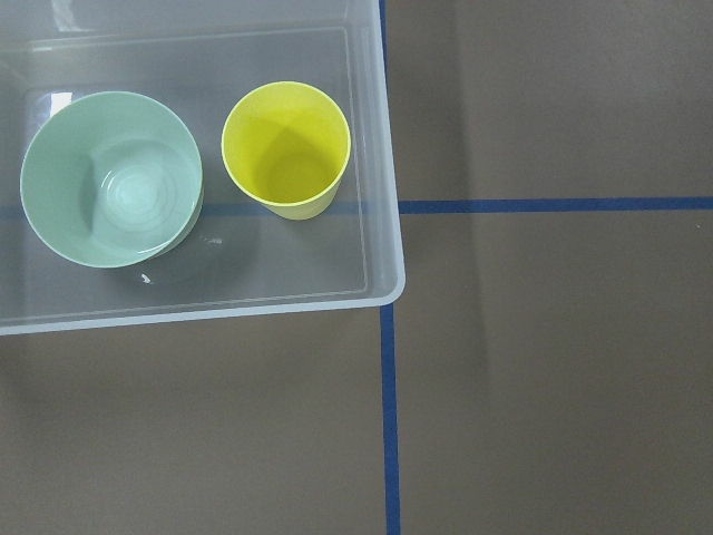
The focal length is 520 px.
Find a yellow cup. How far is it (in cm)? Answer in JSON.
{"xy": [285, 144], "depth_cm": 37.9}
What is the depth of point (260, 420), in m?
0.370
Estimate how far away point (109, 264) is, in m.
0.344
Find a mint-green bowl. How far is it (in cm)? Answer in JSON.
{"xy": [113, 175], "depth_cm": 39.0}
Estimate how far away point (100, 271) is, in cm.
38.1
